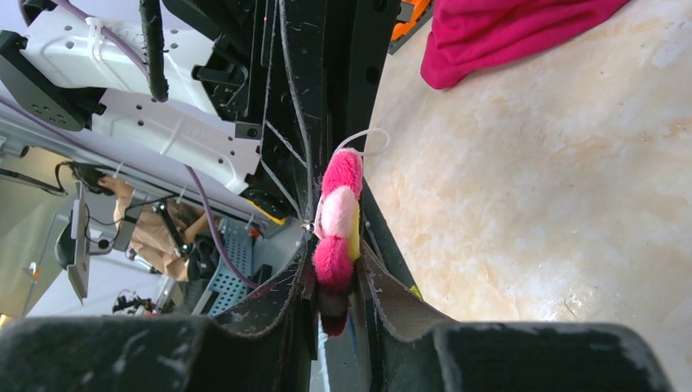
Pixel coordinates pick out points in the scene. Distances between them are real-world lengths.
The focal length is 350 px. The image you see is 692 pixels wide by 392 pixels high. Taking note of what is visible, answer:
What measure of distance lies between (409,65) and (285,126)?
0.425 metres

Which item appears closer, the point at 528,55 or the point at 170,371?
the point at 170,371

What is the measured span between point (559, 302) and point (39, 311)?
4217 millimetres

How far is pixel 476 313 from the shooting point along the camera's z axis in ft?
0.877

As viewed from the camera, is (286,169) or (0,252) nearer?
(286,169)

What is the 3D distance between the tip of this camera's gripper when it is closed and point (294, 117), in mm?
72

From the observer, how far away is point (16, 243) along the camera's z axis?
2.819 m

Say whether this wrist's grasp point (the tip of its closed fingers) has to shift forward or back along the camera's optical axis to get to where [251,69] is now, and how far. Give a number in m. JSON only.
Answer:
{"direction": "forward", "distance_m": 0.037}

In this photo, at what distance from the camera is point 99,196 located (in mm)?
819

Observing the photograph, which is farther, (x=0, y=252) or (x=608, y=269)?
(x=0, y=252)

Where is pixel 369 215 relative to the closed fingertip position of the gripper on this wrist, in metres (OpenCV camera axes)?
(0.035, 0.003, 0.337)

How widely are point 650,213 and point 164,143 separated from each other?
47.1 centimetres

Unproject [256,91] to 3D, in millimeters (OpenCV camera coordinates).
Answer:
(-49, -59, 193)

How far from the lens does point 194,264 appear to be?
87.0 cm

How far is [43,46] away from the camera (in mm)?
313

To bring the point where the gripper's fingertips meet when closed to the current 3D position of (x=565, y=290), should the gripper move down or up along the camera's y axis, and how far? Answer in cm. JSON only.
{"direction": "down", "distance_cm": 3.7}

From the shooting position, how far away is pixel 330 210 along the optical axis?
10.6 centimetres

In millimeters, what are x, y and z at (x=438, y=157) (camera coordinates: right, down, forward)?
(102, -45, 389)

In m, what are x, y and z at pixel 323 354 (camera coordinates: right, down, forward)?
(-0.027, 0.185, 0.419)

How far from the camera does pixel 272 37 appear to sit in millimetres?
162

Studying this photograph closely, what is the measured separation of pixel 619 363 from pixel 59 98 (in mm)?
477

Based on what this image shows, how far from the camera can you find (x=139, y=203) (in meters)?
0.825

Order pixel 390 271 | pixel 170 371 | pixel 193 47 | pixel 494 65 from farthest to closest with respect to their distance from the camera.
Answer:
pixel 390 271 > pixel 494 65 > pixel 193 47 > pixel 170 371

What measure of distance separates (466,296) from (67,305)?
4117mm

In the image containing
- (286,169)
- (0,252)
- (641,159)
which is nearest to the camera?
(286,169)

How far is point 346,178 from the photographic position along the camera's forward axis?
11.7cm

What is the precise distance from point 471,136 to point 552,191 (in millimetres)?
118
